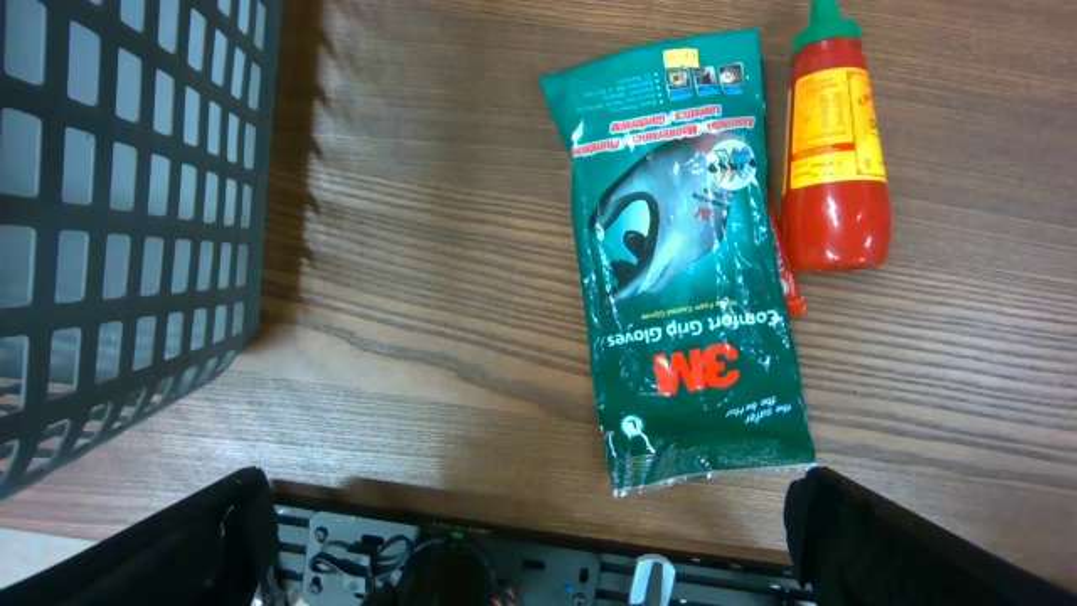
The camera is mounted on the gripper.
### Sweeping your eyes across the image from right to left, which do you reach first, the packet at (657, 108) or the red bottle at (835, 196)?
The red bottle

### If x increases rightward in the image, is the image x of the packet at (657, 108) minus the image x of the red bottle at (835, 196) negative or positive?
Negative

